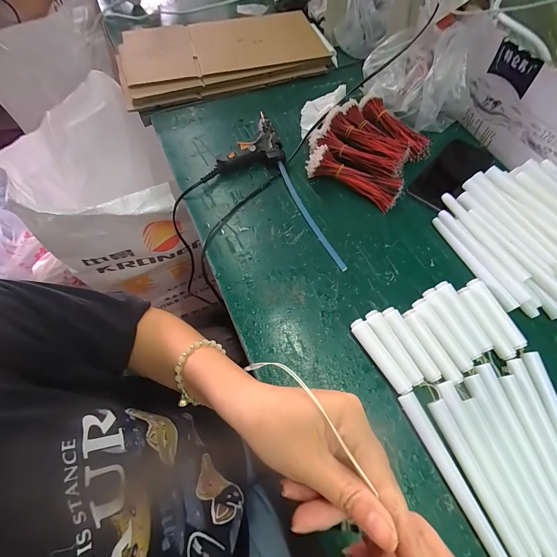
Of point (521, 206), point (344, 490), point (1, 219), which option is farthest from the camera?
point (1, 219)

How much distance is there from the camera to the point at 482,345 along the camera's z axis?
0.335m

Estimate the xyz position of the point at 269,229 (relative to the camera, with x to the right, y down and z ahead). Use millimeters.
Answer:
(-13, -70, 432)

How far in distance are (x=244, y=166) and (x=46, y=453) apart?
1.390ft

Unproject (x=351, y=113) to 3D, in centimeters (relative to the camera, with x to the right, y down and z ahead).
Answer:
(11.9, -27.1, 49.2)

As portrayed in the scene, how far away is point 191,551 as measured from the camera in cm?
29.2

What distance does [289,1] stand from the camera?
0.654 meters

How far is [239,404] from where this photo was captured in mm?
202

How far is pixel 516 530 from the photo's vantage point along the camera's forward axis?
263 mm

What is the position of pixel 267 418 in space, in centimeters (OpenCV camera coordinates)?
(-0.7, 8.8, 18.8)

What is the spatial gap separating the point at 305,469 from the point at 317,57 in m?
0.669

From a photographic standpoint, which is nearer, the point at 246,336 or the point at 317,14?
the point at 246,336

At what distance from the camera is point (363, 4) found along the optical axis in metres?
0.591

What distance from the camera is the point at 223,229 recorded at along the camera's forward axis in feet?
1.443

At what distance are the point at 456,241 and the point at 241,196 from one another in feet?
1.026

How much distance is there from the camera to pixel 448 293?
0.360m

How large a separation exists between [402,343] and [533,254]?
0.206m

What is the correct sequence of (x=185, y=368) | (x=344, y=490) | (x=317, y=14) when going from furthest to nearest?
(x=317, y=14) → (x=185, y=368) → (x=344, y=490)

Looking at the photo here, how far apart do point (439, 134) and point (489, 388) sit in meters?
0.419

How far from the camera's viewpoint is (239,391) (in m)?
0.212

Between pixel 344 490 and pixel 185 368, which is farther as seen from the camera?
pixel 185 368

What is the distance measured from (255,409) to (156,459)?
14.9cm

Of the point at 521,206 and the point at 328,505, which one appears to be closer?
the point at 328,505
